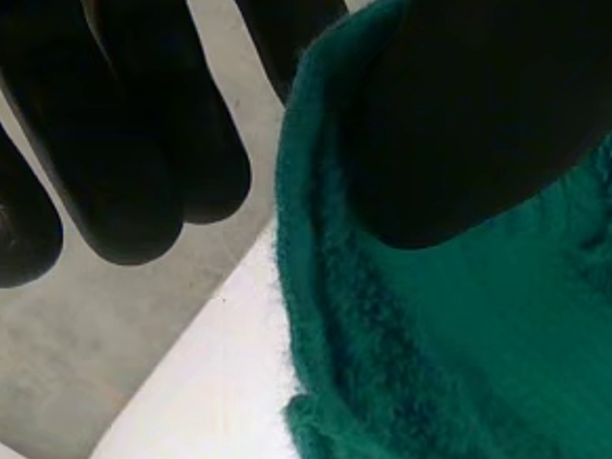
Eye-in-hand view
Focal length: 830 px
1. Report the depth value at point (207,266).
72.6 centimeters
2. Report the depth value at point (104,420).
72.0 centimeters
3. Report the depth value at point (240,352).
63.1 centimeters
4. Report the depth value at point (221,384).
62.1 centimeters
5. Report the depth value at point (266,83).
71.0 centimeters
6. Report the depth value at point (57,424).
71.0 centimeters
